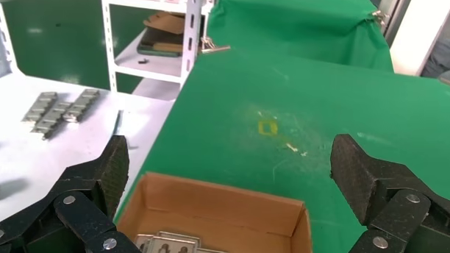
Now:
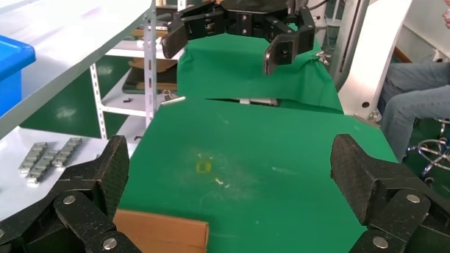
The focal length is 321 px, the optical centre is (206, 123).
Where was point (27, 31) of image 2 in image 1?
out of view
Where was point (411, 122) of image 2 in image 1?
out of view
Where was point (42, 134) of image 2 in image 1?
[50, 83]
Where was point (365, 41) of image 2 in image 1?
[415, 8]
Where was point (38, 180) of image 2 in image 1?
[46, 136]
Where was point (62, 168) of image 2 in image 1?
[76, 122]
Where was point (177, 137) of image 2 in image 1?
[227, 90]
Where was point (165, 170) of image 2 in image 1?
[217, 130]
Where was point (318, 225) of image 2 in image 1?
hidden
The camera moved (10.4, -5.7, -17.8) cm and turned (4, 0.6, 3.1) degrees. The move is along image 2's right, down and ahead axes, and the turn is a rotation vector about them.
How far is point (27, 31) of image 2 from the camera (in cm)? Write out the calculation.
Same point in image 1: out of view, so can't triangulate
Depth by eye ≈ 52.4 cm
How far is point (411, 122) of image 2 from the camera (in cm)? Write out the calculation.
Same point in image 1: out of view, so can't triangulate
Depth by eye ≈ 183.4 cm
